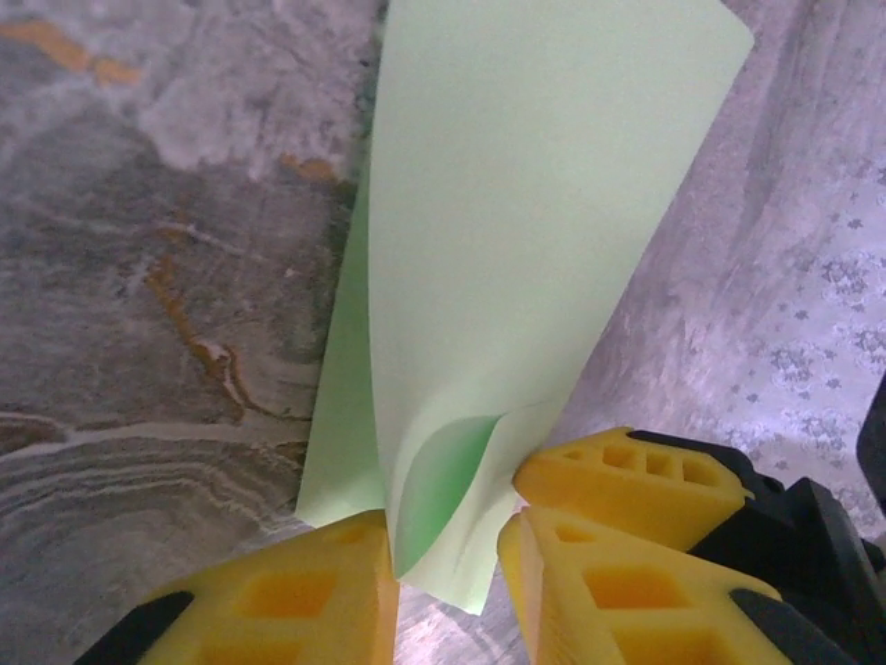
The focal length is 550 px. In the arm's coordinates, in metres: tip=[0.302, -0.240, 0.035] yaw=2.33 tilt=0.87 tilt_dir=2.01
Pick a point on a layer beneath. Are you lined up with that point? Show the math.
Layer beneath: pixel (346, 437)
Where the gripper would land, going straight down: (390, 482)
Error right in the image ≈ -0.005 m
Error up in the image ≈ 0.014 m
Image right, in the arm's axes = (cos(yaw), sin(yaw)) = (cos(2.33), sin(2.33)) = (-0.688, 0.725)
Image up, in the arm's axes = (-sin(yaw), cos(yaw)) = (-0.725, -0.688)
Move = error right · image right + error up · image up = -0.005 · (-0.688, 0.725) + 0.014 · (-0.725, -0.688) = (-0.007, -0.013) m
New position = tip + move = (0.302, -0.240) + (-0.007, -0.013) = (0.295, -0.253) m
Length of the move = √((-0.007)² + (-0.013)²) = 0.015 m
Lined up (within 0.02 m)? 0.015 < 0.02, so yes
